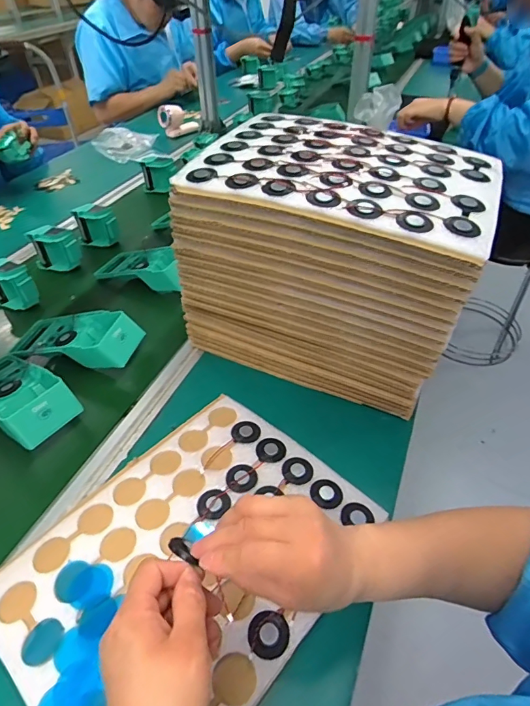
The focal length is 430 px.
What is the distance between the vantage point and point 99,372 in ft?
2.008

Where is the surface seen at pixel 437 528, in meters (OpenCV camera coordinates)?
(0.145, 0.147, 0.362)

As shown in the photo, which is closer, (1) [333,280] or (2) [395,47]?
(1) [333,280]

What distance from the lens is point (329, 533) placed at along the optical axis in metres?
0.291

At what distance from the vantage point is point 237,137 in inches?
20.85

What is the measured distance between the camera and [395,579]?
33.1 centimetres

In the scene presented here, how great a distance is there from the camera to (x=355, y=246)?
410 millimetres

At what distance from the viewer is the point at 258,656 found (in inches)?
14.08

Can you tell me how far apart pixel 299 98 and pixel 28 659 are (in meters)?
1.606

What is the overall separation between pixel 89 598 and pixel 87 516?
8.1cm

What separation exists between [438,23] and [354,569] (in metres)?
2.479

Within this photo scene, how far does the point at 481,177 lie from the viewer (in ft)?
1.531

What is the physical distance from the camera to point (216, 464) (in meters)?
0.480

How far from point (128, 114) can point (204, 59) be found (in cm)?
50.5

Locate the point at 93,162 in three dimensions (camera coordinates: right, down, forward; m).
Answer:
(-0.466, -0.516, 1.170)

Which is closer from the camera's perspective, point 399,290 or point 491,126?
point 399,290

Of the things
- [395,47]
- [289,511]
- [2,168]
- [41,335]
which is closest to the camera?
[289,511]

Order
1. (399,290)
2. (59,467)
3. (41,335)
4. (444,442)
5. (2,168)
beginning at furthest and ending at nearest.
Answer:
(444,442)
(2,168)
(41,335)
(59,467)
(399,290)

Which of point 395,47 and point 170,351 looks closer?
point 170,351

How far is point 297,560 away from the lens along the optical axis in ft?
0.888

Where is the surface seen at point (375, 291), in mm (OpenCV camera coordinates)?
(111, -61, 434)

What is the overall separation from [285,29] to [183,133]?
2.606 feet

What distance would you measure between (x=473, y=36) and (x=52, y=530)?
1333 mm
